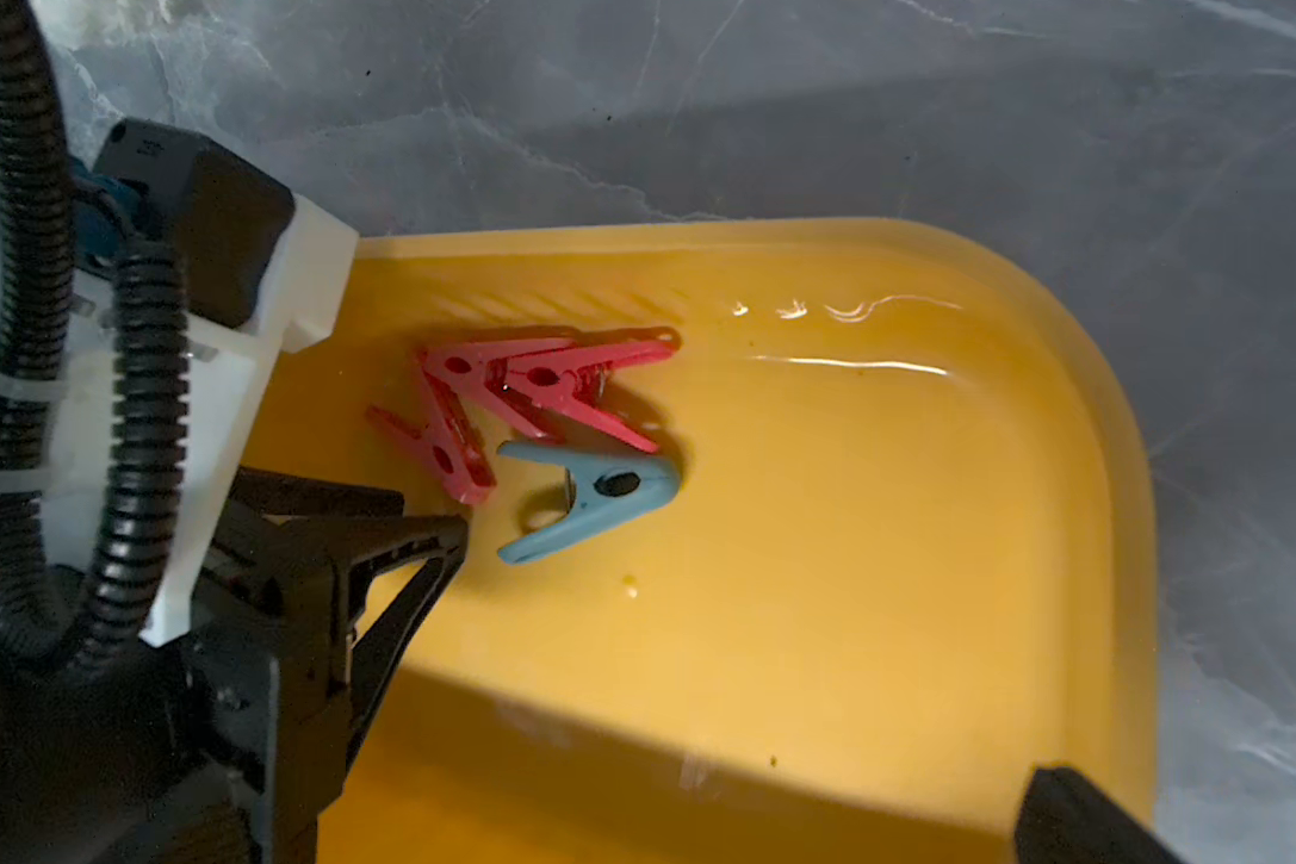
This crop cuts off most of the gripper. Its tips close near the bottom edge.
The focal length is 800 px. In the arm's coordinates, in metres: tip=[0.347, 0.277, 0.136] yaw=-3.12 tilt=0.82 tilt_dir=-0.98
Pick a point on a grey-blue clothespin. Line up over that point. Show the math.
Grey-blue clothespin: at (626, 486)
Where the gripper would land: (853, 673)
Offset right in the image ≈ -0.057 m
Offset up in the image ≈ 0.042 m
Image right, in the arm's axes = (cos(yaw), sin(yaw)) = (cos(-3.12), sin(-3.12)) = (-1.000, -0.022)
Image up, in the arm's axes = (-sin(yaw), cos(yaw)) = (0.022, -1.000)
Move = offset right * image right + offset up * image up = -0.057 * (-1.000, -0.022) + 0.042 * (0.022, -1.000) = (0.058, -0.041) m
Target = tip + move = (0.347, 0.277) + (0.058, -0.041) = (0.405, 0.236) m
Distance to move = sqrt(0.058^2 + (-0.041)^2) = 0.071 m
Lined up already (within 0.02 m)? 0.071 >= 0.02, so no
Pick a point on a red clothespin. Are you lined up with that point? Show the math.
Red clothespin: at (555, 378)
Where the gripper would land: (853, 673)
Offset right in the image ≈ -0.076 m
Offset up in the image ≈ 0.071 m
Image right, in the arm's axes = (cos(yaw), sin(yaw)) = (cos(-3.12), sin(-3.12)) = (-1.000, -0.022)
Image up, in the arm's axes = (-sin(yaw), cos(yaw)) = (0.022, -1.000)
Move = offset right * image right + offset up * image up = -0.076 * (-1.000, -0.022) + 0.071 * (0.022, -1.000) = (0.078, -0.069) m
Target = tip + move = (0.347, 0.277) + (0.078, -0.069) = (0.425, 0.208) m
Distance to move = sqrt(0.078^2 + (-0.069)^2) = 0.104 m
Lined up (within 0.02 m)? 0.104 >= 0.02, so no
